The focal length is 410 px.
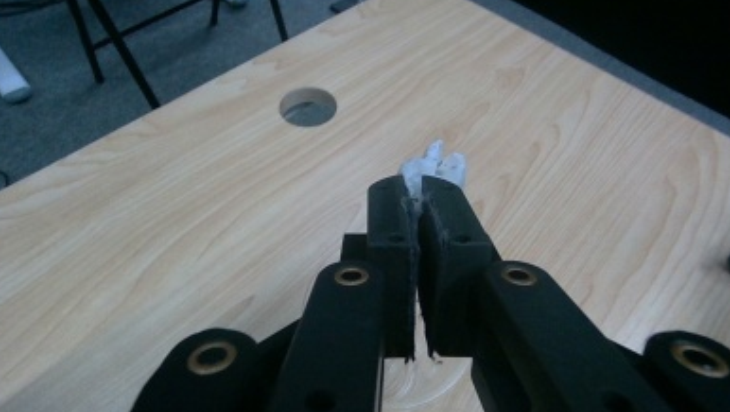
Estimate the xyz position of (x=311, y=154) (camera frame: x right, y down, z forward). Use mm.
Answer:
(-43, -42, 331)

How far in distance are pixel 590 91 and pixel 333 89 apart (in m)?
0.245

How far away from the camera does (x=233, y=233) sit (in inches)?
11.35

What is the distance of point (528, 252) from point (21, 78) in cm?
152.2

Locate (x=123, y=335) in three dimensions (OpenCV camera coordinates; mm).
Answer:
(-145, 78, 249)

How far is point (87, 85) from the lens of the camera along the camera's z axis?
49.53 inches

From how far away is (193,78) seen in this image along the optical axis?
1.286 metres

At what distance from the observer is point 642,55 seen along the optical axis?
0.616 m

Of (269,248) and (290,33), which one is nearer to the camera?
(269,248)

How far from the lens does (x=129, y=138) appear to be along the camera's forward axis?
1.092 ft

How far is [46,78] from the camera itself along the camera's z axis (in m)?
1.273

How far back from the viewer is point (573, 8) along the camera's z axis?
0.665m

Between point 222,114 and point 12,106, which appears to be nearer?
point 222,114

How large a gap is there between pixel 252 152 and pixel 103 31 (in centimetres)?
139.4

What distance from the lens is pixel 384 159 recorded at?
0.330 metres

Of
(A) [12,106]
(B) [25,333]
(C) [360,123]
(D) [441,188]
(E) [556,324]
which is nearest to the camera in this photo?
(E) [556,324]

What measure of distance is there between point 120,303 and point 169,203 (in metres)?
0.076
